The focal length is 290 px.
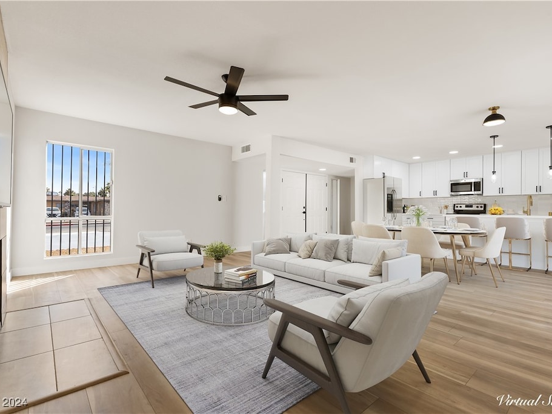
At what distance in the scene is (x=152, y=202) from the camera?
6.10 metres

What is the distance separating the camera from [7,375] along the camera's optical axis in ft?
6.71

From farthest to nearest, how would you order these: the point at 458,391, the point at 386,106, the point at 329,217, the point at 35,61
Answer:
the point at 329,217
the point at 386,106
the point at 35,61
the point at 458,391

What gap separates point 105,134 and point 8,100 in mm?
3416

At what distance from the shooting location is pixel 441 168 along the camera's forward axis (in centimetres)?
819

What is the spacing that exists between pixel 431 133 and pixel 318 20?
13.4 feet

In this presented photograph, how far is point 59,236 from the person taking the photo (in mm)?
5304

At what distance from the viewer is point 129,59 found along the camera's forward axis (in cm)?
306

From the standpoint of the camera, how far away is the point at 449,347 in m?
2.43

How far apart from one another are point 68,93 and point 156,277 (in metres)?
2.93

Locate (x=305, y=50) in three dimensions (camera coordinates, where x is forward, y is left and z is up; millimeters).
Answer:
(2788, -281, 1505)

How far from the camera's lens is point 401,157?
801cm

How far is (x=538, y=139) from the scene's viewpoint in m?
5.79

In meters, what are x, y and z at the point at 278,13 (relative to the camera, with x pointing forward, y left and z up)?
(2.29, -0.02, 1.52)

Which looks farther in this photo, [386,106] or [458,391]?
[386,106]

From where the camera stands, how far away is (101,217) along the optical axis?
5599 mm

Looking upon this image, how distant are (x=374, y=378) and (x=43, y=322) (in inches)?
125

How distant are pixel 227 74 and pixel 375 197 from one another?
222 inches

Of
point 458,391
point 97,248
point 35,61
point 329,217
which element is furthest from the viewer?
point 329,217

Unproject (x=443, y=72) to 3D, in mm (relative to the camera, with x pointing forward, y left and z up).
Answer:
(3143, -1830, 1471)

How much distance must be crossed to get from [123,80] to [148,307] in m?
2.71

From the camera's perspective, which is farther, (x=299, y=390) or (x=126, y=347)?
(x=126, y=347)

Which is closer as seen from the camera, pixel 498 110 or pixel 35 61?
pixel 35 61
